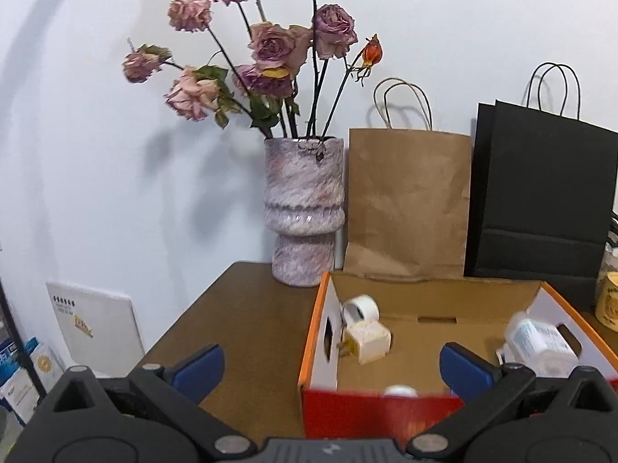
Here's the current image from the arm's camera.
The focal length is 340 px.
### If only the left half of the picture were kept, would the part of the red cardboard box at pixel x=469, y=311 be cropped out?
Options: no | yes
yes

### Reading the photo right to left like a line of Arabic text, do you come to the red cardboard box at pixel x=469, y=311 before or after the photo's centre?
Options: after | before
before

